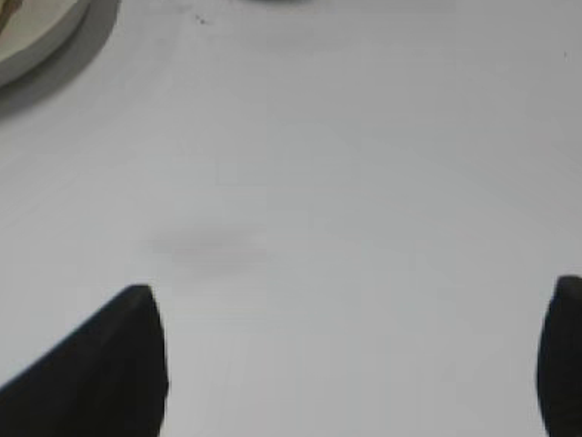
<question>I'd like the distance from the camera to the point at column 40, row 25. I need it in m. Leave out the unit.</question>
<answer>0.481</answer>
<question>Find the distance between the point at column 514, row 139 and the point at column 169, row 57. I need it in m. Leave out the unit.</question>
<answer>0.230</answer>
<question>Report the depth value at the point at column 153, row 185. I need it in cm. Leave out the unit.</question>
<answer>43.1</answer>
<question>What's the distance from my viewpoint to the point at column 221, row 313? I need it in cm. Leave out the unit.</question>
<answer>38.3</answer>
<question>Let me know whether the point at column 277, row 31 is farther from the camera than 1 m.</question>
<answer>nope</answer>
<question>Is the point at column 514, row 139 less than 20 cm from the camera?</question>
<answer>nope</answer>
